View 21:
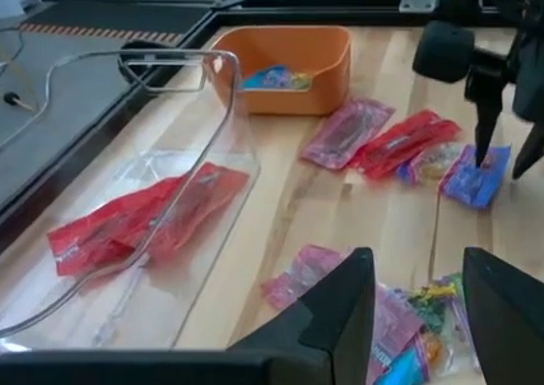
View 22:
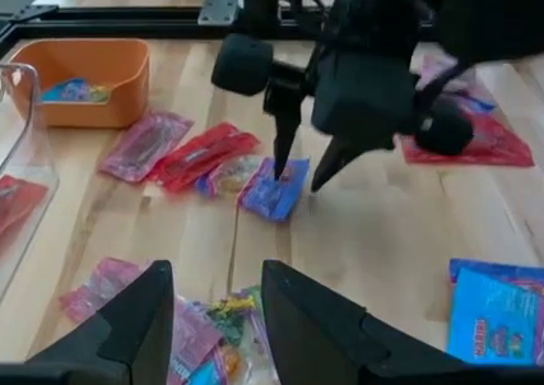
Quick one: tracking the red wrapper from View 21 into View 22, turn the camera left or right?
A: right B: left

B

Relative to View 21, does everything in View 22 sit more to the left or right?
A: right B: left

B

